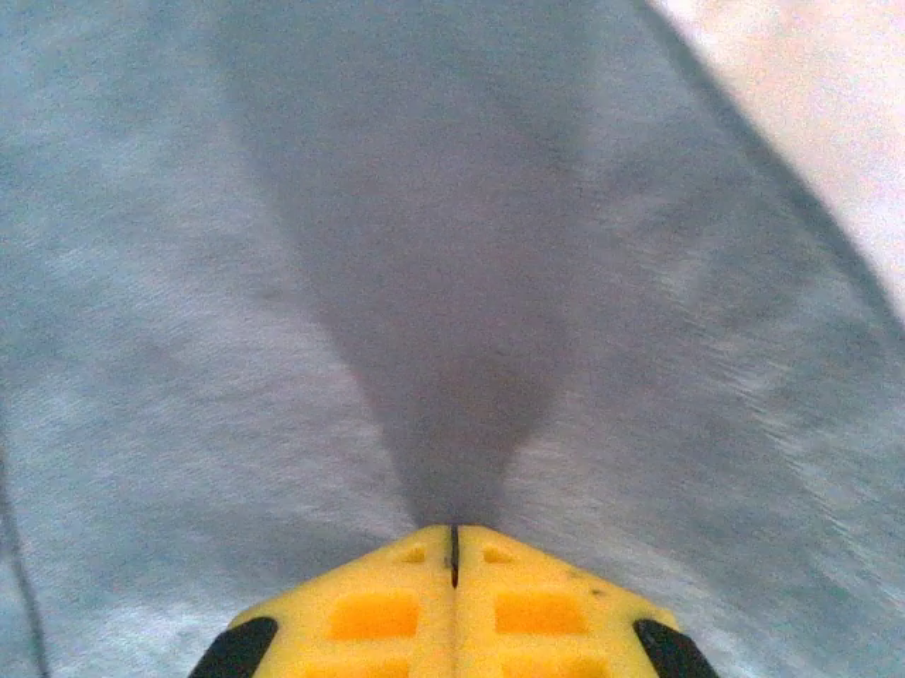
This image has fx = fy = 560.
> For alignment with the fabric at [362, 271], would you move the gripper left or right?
Left.
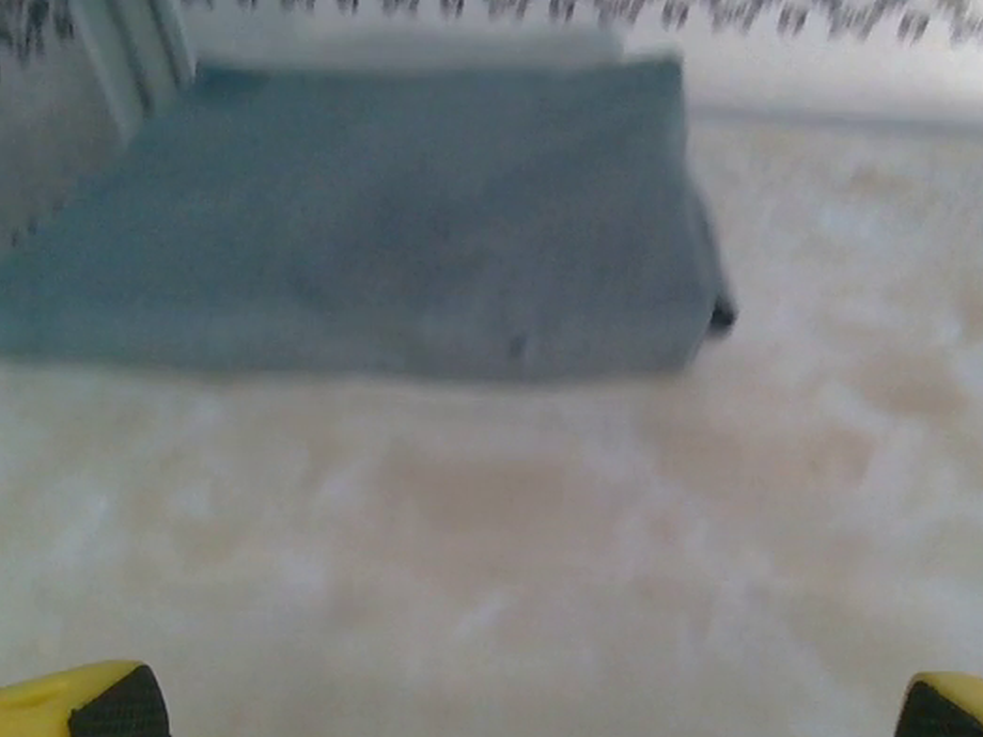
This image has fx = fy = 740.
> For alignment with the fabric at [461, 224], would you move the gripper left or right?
Left.
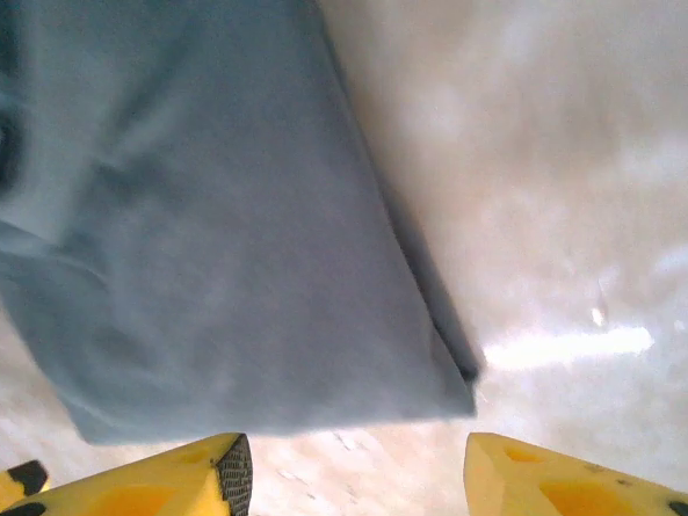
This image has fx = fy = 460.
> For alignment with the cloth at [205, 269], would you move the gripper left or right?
Left.
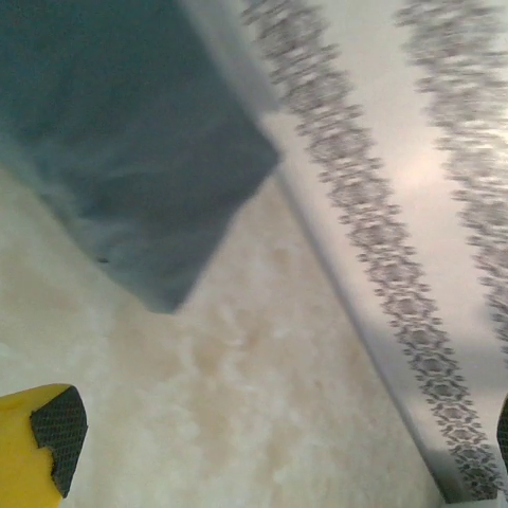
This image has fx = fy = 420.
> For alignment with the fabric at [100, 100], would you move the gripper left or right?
Left.
